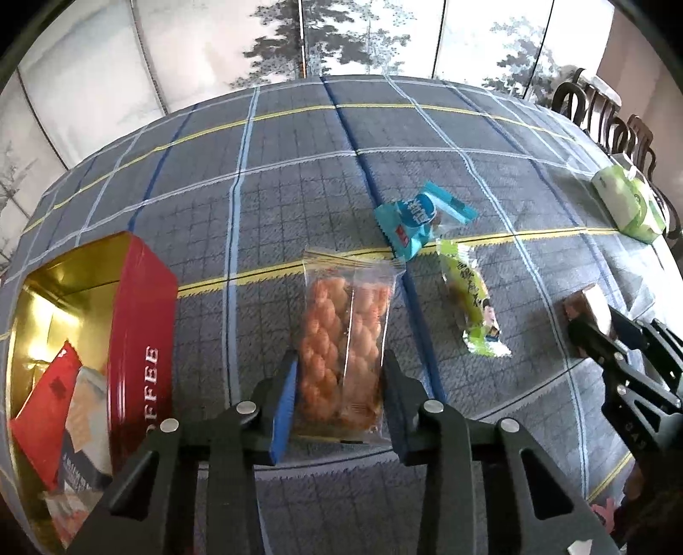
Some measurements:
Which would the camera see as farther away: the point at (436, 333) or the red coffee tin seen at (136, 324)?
the point at (436, 333)
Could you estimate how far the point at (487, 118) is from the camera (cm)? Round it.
27 centimetres
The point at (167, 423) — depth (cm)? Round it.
6 centimetres
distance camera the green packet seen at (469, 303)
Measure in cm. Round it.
13 centimetres
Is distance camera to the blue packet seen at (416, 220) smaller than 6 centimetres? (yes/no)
no
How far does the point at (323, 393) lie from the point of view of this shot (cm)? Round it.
10 centimetres
